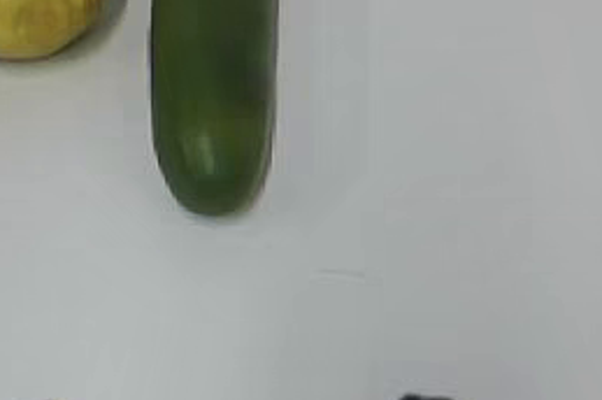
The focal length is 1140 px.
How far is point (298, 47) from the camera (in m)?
0.454
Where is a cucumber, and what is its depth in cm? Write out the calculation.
Location: (212, 47)
Opposite edges: (152, 22), (275, 28)
Apparent span = √((275 - 152)² + (28 - 22)²) = 123 px
Physical span ≈ 4.5 cm
Depth = focal length · physical span / apparent span = 1140 · 4.5 / 123 = 41.7 cm
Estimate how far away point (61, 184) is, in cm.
41.4
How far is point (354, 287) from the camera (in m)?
0.392
